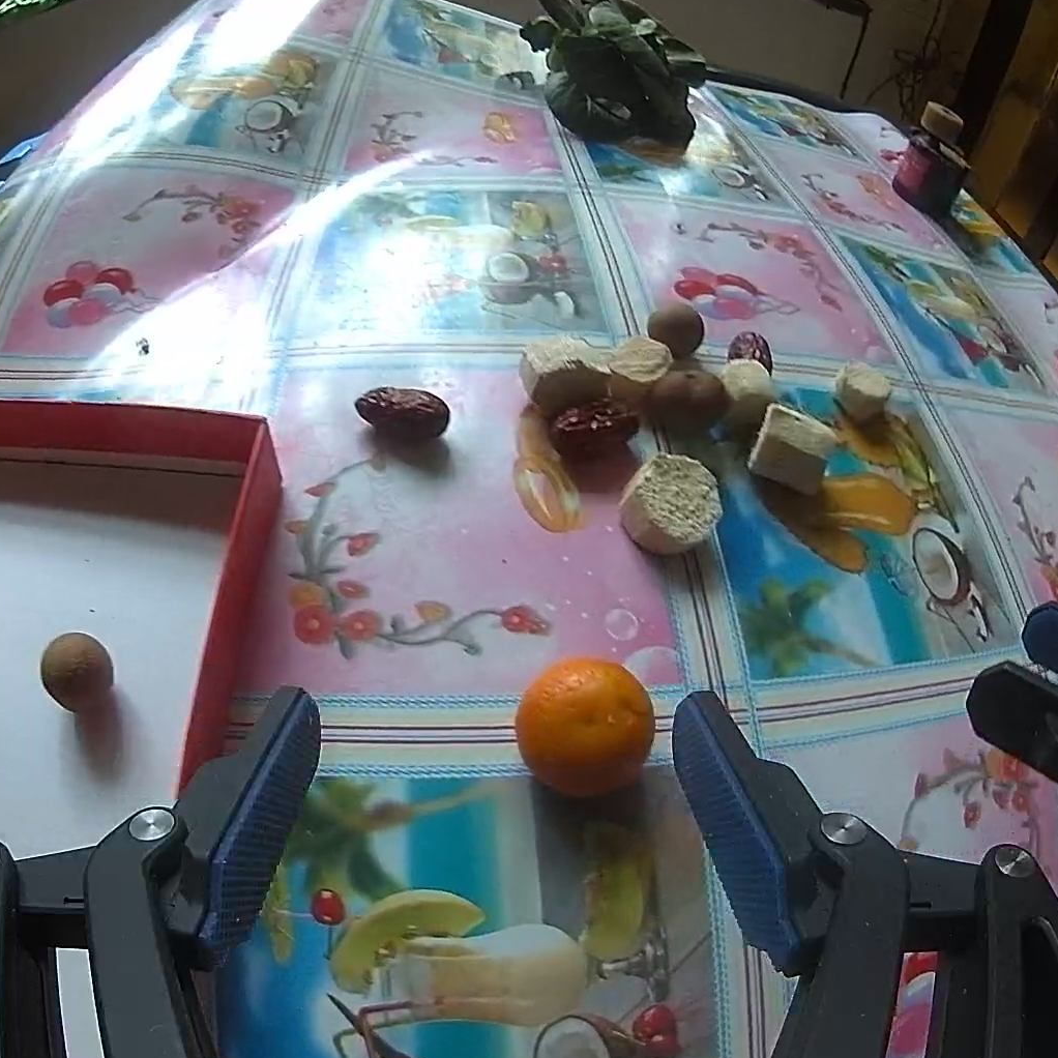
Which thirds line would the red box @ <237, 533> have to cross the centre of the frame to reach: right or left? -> right
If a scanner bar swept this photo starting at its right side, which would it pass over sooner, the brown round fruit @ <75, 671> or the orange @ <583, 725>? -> the orange
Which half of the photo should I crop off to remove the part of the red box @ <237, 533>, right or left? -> left
